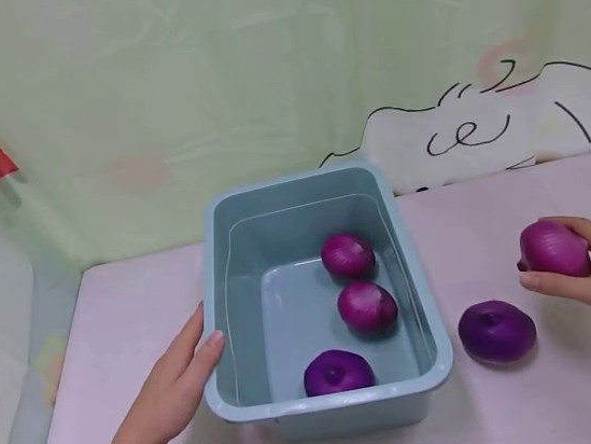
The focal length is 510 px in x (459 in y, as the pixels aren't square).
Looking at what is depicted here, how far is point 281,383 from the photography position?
2.131 ft

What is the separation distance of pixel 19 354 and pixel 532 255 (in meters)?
0.628

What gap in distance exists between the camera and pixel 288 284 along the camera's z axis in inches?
29.18

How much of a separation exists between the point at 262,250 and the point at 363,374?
0.247 metres

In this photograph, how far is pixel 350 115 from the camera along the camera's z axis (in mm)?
649

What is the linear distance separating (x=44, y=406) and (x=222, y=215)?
0.381 meters

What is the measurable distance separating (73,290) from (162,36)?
50.0 centimetres

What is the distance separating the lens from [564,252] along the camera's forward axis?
1.661 feet

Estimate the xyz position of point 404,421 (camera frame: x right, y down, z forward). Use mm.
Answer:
(118, 242, 583)

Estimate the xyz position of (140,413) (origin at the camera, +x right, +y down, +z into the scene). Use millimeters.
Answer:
(-145, 196, 479)

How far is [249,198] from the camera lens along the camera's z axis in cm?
66.2

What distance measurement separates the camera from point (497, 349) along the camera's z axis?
1.912 ft

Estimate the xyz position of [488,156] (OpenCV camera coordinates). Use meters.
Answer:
(0.293, -0.110, 0.796)

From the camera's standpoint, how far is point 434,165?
805mm

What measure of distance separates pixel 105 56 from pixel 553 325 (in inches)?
24.36

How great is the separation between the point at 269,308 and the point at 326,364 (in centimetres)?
15.1

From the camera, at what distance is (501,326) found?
58.3 cm

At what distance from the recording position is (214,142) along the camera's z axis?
0.679 m
